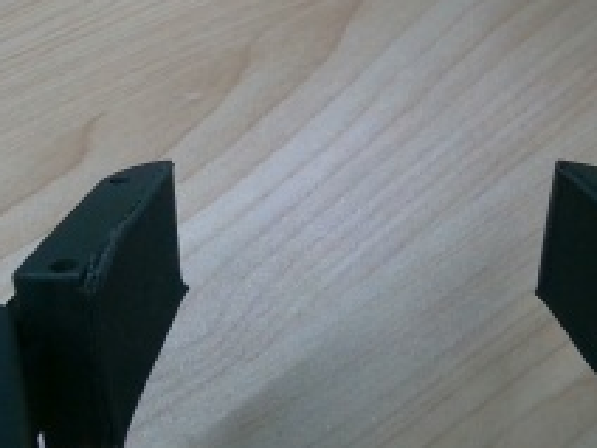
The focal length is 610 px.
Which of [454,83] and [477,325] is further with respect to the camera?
[454,83]

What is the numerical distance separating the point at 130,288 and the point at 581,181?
6.8 centimetres

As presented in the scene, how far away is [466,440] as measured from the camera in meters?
0.116

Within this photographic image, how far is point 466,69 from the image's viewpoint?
17.3cm

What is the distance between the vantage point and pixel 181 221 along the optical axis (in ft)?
0.485

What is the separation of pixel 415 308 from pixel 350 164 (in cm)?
4.2

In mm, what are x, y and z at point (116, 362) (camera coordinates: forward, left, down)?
(78, 23, 17)

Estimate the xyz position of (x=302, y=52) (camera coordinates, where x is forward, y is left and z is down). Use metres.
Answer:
(0.180, -0.001, -0.051)

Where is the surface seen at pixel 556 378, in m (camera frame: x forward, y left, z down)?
(0.122, -0.052, 0.031)

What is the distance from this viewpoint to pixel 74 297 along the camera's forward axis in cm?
7.1

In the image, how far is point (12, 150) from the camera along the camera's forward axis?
0.163 metres

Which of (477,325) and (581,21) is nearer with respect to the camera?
(477,325)

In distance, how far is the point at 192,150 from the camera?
0.525 ft

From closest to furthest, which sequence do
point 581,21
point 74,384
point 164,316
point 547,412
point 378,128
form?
point 74,384, point 164,316, point 547,412, point 378,128, point 581,21

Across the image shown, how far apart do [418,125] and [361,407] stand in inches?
3.02

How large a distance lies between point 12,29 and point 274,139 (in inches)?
3.86

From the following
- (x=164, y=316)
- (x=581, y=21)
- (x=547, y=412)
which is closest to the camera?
(x=164, y=316)

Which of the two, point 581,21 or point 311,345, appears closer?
point 311,345

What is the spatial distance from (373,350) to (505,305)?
1.21 inches

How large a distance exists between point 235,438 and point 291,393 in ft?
0.045

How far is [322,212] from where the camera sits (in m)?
0.147

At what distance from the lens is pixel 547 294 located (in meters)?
0.107

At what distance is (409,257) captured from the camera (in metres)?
0.139
